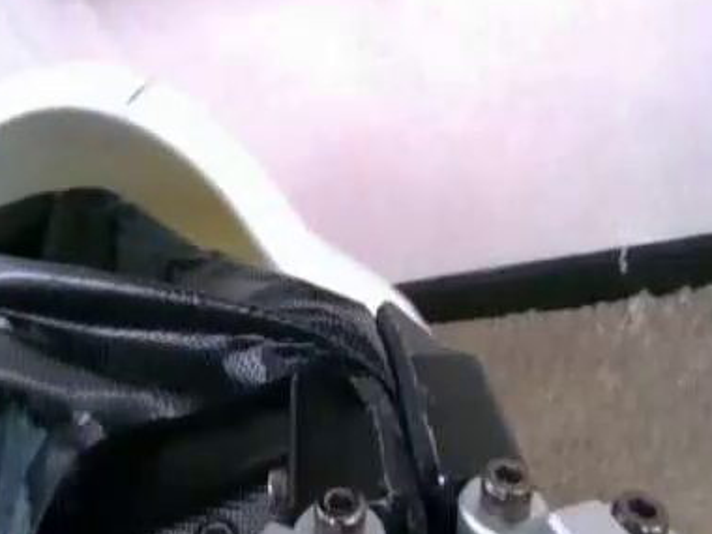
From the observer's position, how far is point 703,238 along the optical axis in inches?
21.67

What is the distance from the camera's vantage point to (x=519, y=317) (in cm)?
64.2

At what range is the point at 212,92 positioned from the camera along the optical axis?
51.3cm

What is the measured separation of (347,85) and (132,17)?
0.17 m

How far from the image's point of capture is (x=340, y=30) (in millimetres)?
462

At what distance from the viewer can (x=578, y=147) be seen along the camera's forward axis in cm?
50.5

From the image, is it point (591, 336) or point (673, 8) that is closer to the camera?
point (673, 8)

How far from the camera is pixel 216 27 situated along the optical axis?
18.55 inches

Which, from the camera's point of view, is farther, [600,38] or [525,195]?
[525,195]

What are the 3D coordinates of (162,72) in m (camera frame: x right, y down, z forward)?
(-0.162, -0.120, 0.502)

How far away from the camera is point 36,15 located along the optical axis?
18.93 inches

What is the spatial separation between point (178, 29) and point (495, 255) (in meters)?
0.33

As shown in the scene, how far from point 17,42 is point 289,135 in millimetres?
235

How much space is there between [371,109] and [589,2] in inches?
6.47

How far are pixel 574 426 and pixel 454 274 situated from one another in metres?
0.16

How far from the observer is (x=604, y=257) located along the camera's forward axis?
1.910 ft

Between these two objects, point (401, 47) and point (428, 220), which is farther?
point (428, 220)

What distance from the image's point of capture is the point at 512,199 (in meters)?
0.55

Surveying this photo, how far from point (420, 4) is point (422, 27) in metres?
0.01

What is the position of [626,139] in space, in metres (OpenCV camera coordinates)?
(0.206, -0.072, 0.495)

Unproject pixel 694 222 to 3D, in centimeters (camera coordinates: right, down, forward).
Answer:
(28.3, -2.7, 54.2)
